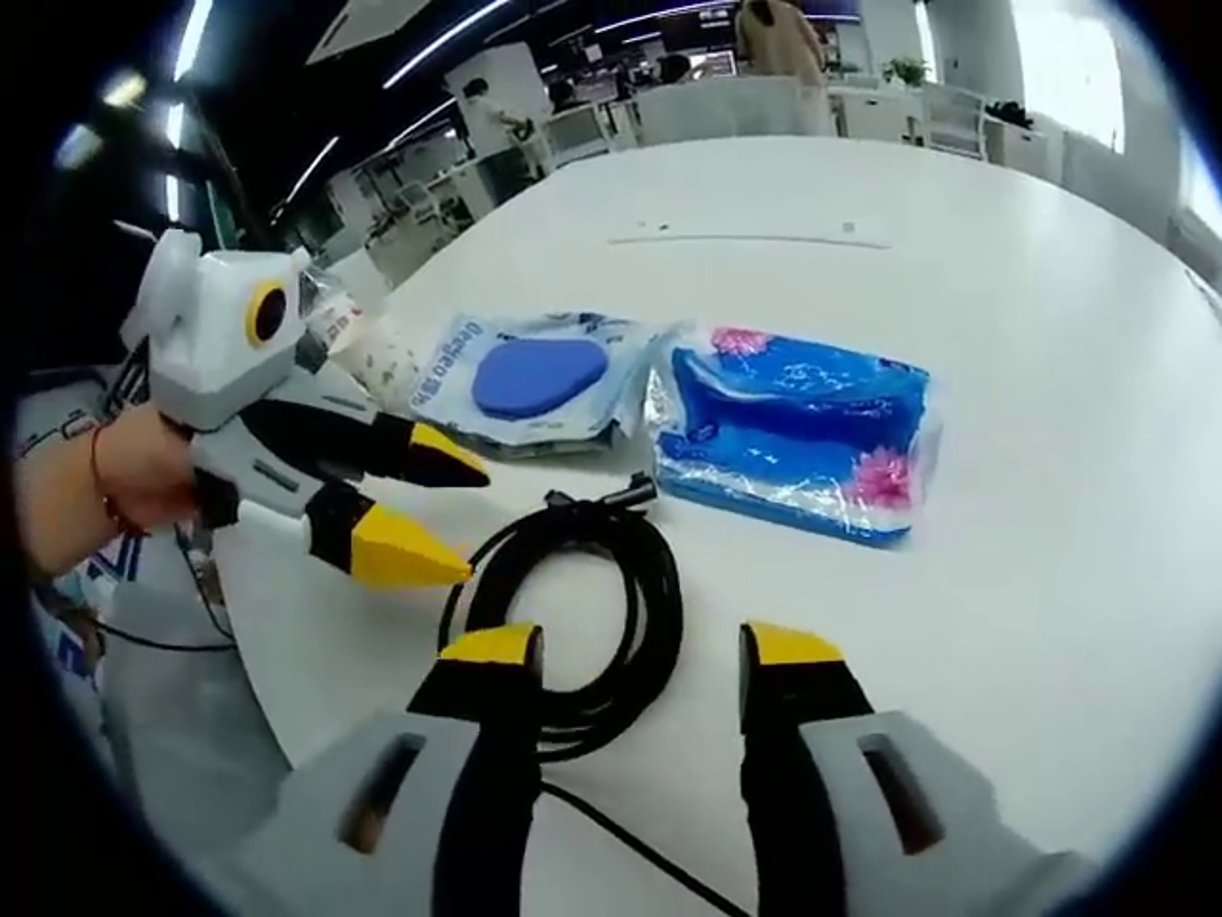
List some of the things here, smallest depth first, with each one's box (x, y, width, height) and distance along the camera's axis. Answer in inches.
- coiled black cable: [439, 474, 245, 288]; 5.1 in
- blue plastic packet: [645, 329, 293, 215]; 6.9 in
- white wet wipes pack: [409, 311, 255, 144]; 10.1 in
- clear plastic bag: [300, 266, 65, 84]; 10.8 in
- office chair: [542, 105, 69, 65]; 84.3 in
- white desk: [426, 160, 70, 62]; 125.9 in
- office chair: [399, 181, 42, 43]; 139.9 in

